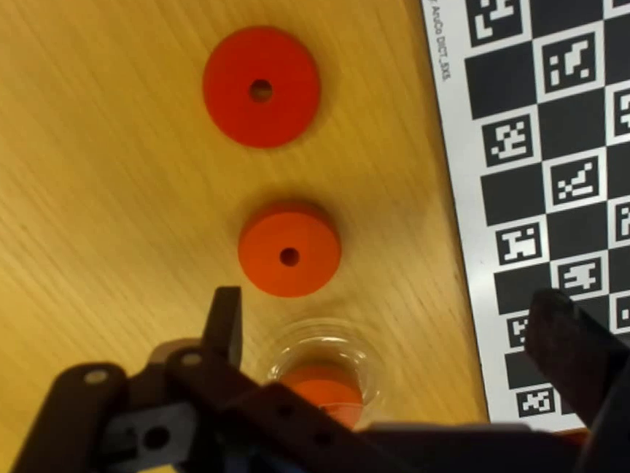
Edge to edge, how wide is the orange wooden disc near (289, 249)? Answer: It measures about 0.036 meters.
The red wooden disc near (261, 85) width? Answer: That'd be about 0.036 meters.
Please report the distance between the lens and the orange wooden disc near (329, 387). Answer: 0.209 meters or so.
